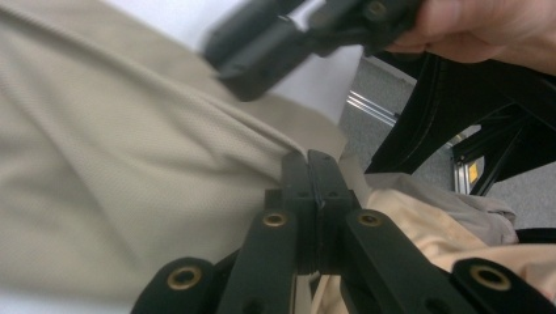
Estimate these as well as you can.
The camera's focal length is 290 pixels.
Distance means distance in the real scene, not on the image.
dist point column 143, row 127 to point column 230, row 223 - 6.8cm
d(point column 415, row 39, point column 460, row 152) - 156.9cm
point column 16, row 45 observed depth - 14.7cm
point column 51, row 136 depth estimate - 12.2cm
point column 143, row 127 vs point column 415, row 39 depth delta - 2.6cm
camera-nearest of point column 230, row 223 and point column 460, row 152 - Point column 230, row 223
